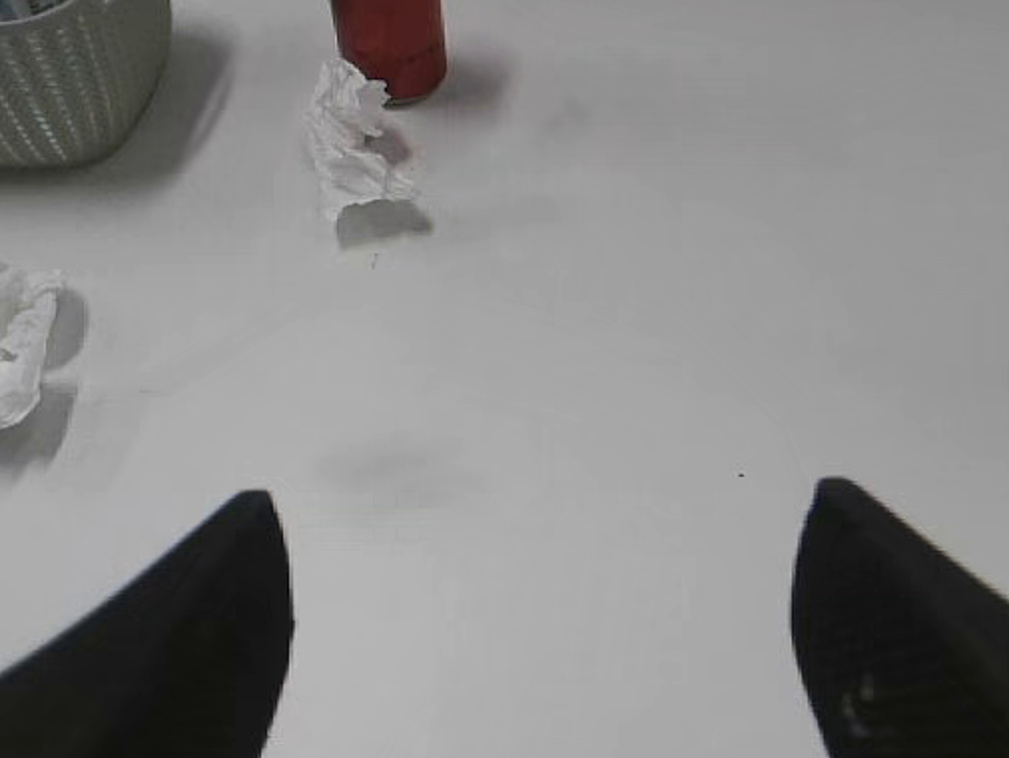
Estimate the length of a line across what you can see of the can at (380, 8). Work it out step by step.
Physical size: about 5.2 cm
Edge pixels: (334, 13), (439, 2)
Size in the image = sqrt((439 - 334)^2 + (13 - 2)^2) = 106 px
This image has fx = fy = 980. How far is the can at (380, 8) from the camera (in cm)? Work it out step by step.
Distance = focal length * physical size / size in the image = 980 * 5.2 / 106 = 48.1 cm
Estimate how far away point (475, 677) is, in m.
0.328
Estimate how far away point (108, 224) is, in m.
0.463
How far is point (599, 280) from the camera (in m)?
0.437
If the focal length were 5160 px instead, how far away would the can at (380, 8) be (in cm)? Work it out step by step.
Distance = focal length * physical size / size in the image = 5160 * 5.2 / 106 = 253.1 cm
